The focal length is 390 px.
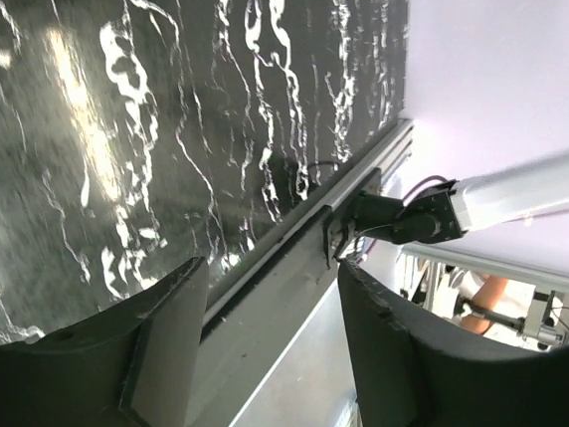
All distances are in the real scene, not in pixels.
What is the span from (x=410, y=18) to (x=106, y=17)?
59.8 cm

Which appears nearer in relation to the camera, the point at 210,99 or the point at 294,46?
the point at 210,99

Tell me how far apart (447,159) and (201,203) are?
640 mm

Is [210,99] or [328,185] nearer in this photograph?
[210,99]

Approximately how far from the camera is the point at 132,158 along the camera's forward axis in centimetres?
23.6

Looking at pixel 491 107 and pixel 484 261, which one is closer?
pixel 491 107

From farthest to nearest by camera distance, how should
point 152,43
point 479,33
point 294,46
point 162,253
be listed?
point 479,33, point 294,46, point 162,253, point 152,43

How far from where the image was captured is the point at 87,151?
210 millimetres

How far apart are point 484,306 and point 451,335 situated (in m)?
1.59

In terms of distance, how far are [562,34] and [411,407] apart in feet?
2.40

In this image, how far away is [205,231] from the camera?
308mm

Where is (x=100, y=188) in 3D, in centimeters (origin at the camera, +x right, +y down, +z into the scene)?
(-10.6, -1.4, 22.1)

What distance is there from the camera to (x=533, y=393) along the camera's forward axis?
4.2cm

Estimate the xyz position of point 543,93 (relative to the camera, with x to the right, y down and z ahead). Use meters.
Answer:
(0.430, -0.200, 0.646)

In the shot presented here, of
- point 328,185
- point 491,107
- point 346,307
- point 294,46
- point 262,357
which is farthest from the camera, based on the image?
point 491,107

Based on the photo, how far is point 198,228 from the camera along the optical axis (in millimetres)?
300

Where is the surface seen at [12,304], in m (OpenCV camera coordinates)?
(-0.137, 0.046, 0.191)

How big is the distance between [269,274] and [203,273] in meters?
0.27

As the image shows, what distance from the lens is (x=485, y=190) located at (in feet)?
1.48

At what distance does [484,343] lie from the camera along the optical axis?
0.237 ft

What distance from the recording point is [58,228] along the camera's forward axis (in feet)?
0.67

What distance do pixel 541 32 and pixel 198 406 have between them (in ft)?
2.33

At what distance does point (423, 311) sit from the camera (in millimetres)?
94
